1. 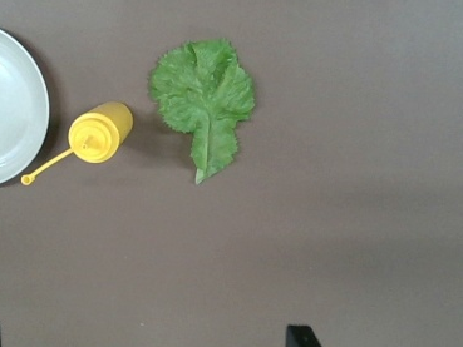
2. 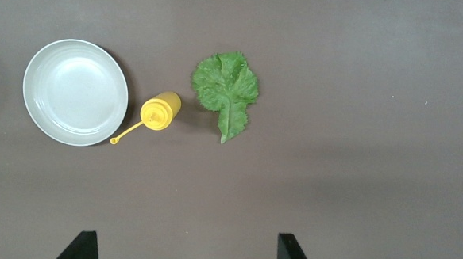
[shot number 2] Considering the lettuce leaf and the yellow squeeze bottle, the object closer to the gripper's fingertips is the yellow squeeze bottle.
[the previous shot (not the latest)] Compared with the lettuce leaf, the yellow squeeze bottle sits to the left in the photo.
